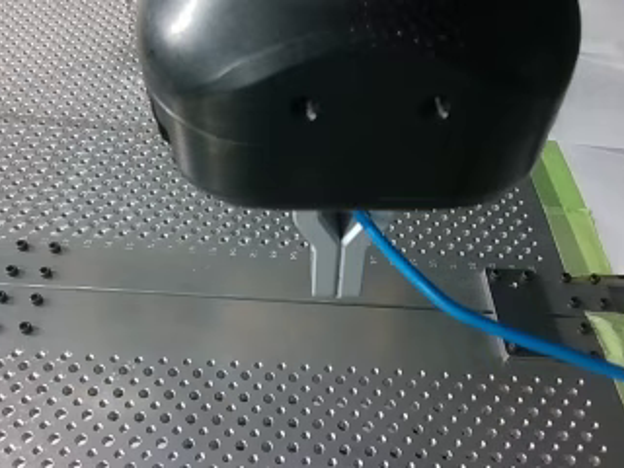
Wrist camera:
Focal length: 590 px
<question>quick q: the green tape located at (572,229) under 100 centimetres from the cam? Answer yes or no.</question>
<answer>yes</answer>
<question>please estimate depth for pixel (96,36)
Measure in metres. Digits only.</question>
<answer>0.808</answer>
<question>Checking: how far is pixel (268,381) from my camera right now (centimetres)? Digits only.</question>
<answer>48.8</answer>
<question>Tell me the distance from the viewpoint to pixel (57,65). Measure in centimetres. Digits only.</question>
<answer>75.3</answer>
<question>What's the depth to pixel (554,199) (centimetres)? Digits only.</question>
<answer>67.8</answer>
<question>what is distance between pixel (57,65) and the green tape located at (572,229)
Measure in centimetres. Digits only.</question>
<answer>64.6</answer>
